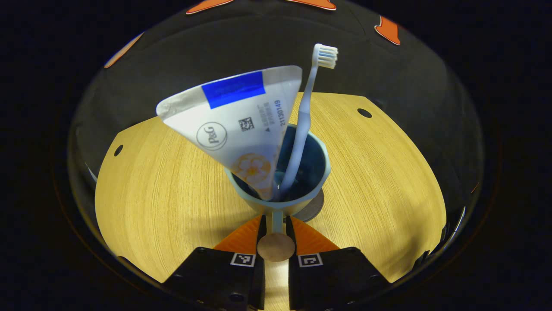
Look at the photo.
<question>What's the range from the camera to the spot at pixel (169,90) (centimeters)? Roughly is fine. Number only.</question>
<answer>27</answer>
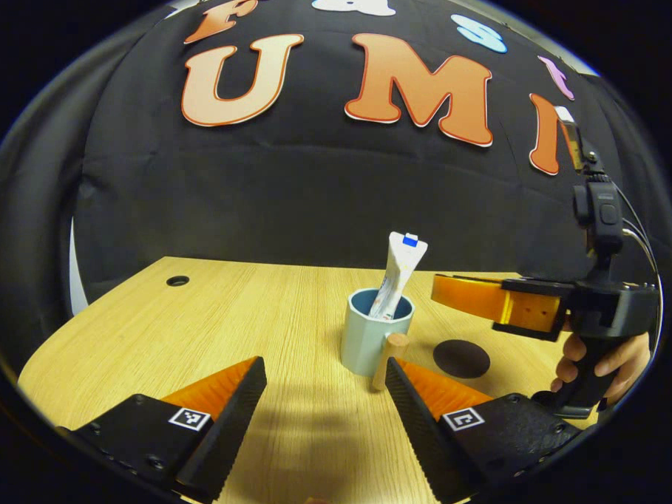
<question>What's the range from the camera to the cup at (375,333) (centimeters)? Roughly is fine. Number only.</question>
<answer>23</answer>
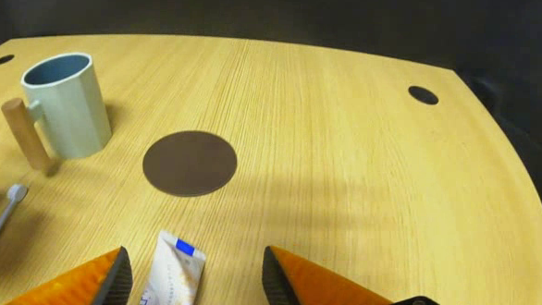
<question>What's the range from the camera to the cup at (67,104) (centimeters)? Roughly is fine. Number only.</question>
<answer>20</answer>
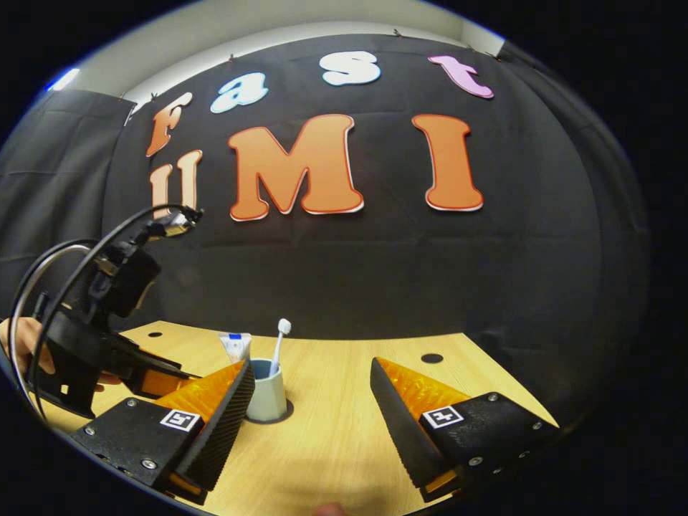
<question>What's the range from the camera to the coaster at (286,415) (centimeters)? Roughly is fine. Number only.</question>
<answer>25</answer>
